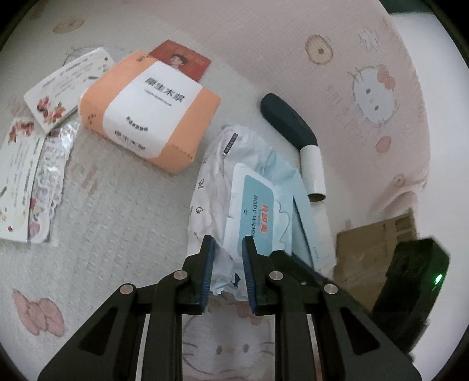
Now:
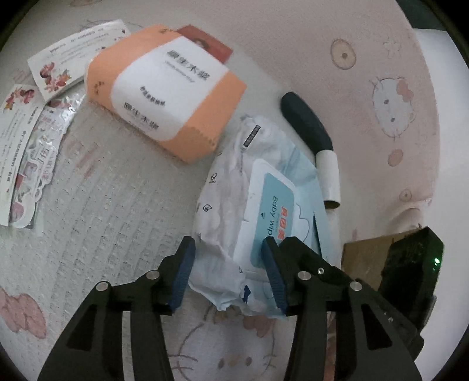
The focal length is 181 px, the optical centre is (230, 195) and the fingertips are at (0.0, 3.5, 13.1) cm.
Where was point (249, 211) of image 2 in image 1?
[233, 209]
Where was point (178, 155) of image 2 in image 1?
[165, 168]
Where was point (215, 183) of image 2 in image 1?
[203, 188]
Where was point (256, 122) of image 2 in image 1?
[234, 131]
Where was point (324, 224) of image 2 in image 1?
[309, 216]
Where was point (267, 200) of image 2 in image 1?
[248, 198]
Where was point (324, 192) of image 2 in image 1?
[308, 186]
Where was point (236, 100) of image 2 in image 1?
[211, 114]
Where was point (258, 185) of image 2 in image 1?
[239, 186]
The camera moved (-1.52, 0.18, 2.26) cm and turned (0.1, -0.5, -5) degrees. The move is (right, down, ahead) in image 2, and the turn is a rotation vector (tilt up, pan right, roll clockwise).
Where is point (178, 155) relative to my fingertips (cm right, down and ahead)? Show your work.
Same point in image 1: (165, 168)
Lens distortion: small
Without the rotation = (165, 168) rotated by (-0.1, 0.5, 5) degrees = (169, 163)
Shift in x = 169 - 178 = -9 px, too small to triangulate
Estimated depth ~ 12.8 cm
Right of the camera ~ -3.9 cm
Down from the camera ~ -3.0 cm
From the fingertips = (right, down, depth) - fingertips = (-3.9, -3.0, 12.8) - (0.0, 3.5, 13.1) = (-3.9, -6.5, -0.3) cm
Between the fingers? no
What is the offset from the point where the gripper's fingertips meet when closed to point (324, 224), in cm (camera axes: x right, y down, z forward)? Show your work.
Same point in image 1: (309, 216)
Lens distortion: too large to triangulate
Estimated depth ~ 22.0 cm
Right of the camera ~ 12.8 cm
Down from the camera ~ 3.8 cm
From the fingertips = (right, down, depth) - fingertips = (12.8, 3.8, 22.0) - (0.0, 3.5, 13.1) = (12.8, 0.3, 8.9) cm
Between the fingers? no
